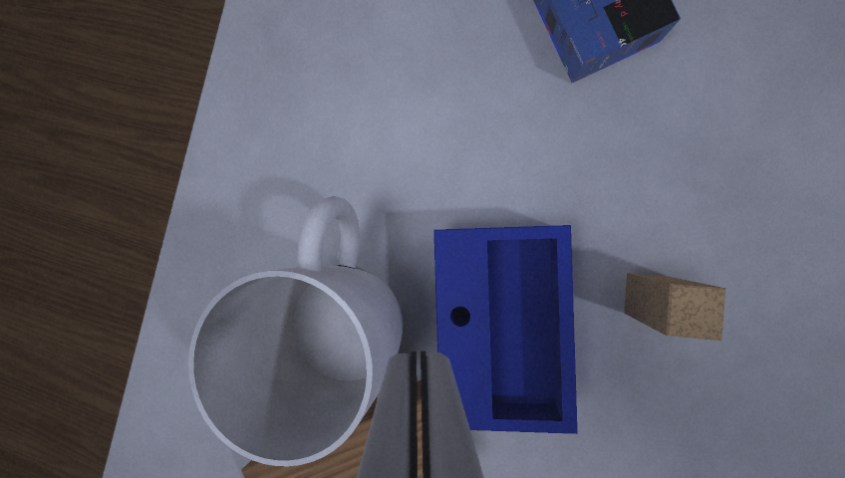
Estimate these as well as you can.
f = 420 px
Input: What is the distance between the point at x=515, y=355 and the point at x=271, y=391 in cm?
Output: 12cm
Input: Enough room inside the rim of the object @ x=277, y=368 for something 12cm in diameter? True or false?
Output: False
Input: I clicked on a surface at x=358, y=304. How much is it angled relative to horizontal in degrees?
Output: 90 degrees
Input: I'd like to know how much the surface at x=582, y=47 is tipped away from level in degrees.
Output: 1 degree
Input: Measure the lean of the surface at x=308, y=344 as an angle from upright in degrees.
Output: 90 degrees
